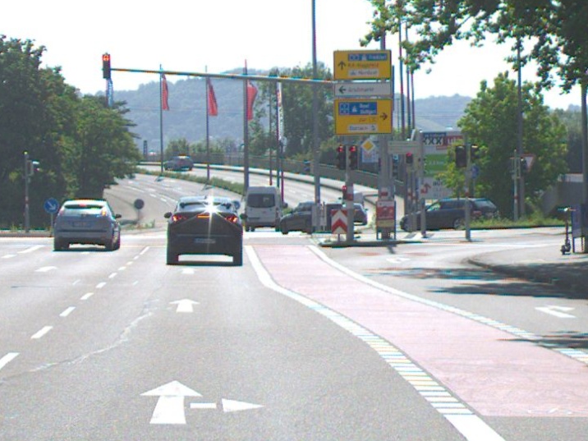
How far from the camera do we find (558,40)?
6309 centimetres

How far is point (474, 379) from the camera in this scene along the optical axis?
81.7 ft

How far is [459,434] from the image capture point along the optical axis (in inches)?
736

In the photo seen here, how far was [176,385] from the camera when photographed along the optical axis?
2331cm
